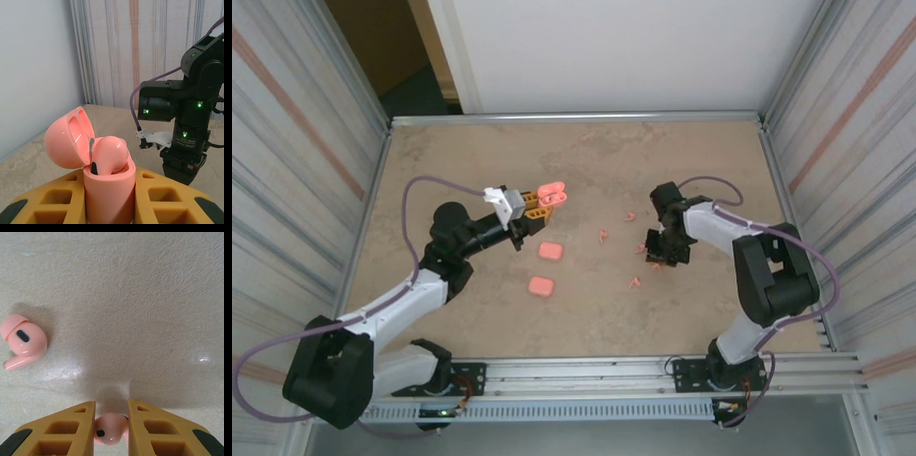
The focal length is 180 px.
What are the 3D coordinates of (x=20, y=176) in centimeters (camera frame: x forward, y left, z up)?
(46.9, 24.1, -16.8)

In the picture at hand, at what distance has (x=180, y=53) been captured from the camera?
0.673 m

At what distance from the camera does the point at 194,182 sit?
0.407m

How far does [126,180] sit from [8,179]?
0.503 meters

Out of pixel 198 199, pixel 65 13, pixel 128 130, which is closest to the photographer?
pixel 198 199

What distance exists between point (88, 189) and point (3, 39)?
2.169ft

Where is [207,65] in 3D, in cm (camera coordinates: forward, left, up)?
(25.4, -13.3, 6.5)

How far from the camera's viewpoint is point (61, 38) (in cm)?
79.8

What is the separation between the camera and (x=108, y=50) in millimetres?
791

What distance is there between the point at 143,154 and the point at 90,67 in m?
0.523

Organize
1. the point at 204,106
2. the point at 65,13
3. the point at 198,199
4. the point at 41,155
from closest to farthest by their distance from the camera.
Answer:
the point at 198,199 → the point at 204,106 → the point at 41,155 → the point at 65,13

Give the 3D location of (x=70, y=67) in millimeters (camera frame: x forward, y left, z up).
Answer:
(873, 202, 218)

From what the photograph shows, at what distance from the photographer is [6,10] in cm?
56.6

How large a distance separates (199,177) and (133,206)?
410 mm

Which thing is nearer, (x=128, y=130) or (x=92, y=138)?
(x=92, y=138)

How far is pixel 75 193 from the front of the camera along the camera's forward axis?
0.218 feet

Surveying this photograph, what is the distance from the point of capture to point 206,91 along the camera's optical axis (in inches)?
10.67

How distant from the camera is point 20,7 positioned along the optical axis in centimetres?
60.6

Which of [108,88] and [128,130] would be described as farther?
[108,88]

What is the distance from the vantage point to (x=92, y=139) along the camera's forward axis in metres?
0.097

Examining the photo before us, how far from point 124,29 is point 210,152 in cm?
54.1

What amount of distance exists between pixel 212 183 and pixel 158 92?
0.828 feet

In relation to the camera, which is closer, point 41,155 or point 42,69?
point 41,155
